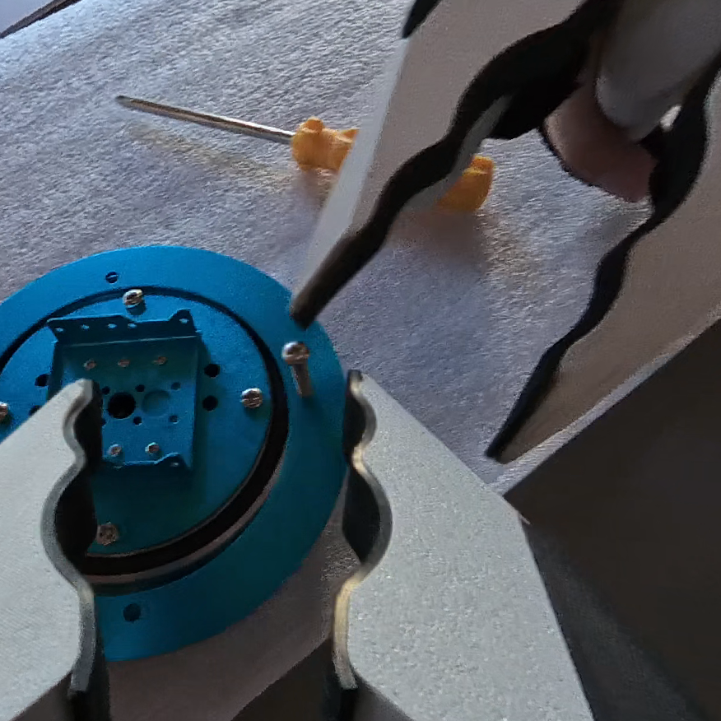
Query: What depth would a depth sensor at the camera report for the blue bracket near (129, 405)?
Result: ~0.172 m
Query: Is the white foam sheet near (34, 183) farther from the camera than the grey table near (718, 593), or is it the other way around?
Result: the white foam sheet
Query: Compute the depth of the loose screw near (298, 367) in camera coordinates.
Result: ~0.175 m
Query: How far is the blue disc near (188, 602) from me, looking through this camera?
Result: ~0.144 m
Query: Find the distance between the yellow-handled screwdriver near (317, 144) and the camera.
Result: ~0.245 m
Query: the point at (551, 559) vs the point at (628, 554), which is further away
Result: the point at (628, 554)
